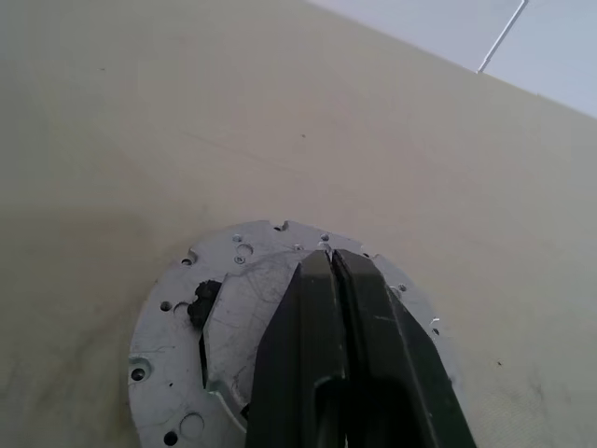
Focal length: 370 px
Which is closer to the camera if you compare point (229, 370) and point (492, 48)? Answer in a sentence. Point (229, 370) is nearer the lens.
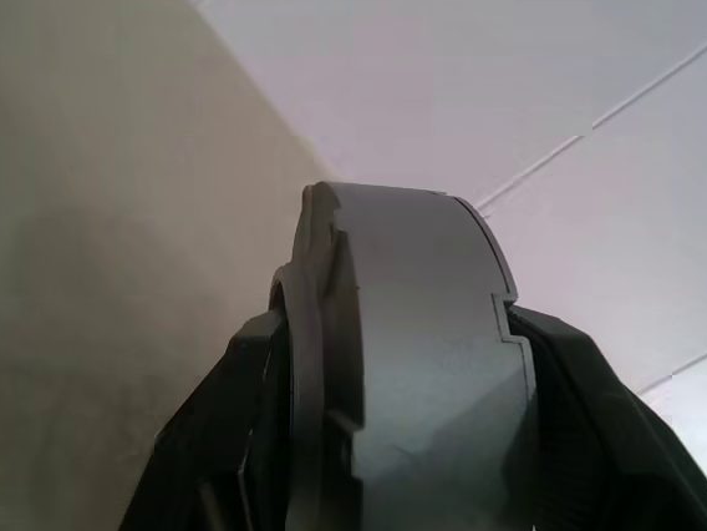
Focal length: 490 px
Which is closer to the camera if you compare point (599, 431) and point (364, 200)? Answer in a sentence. Point (599, 431) is nearer the lens.
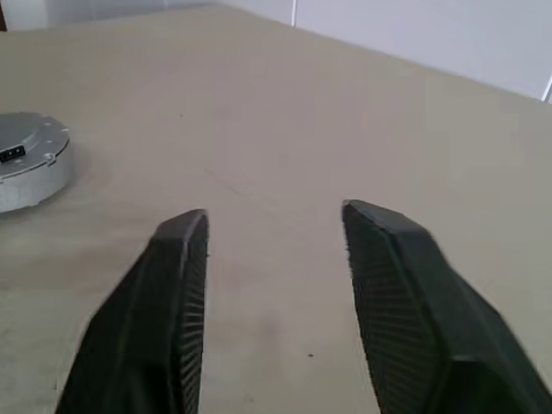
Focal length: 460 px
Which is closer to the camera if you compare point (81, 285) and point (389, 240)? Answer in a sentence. Point (389, 240) is nearer the lens.
